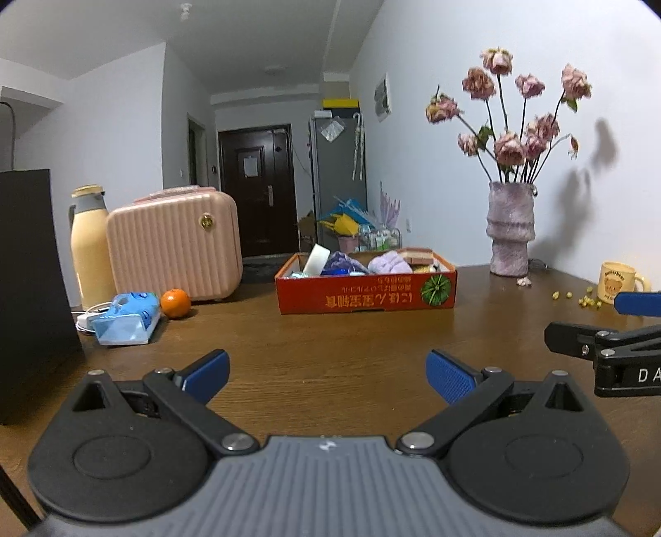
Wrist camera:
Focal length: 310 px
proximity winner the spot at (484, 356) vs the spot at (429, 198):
spot at (484, 356)
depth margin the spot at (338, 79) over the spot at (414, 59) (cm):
187
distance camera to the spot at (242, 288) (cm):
72
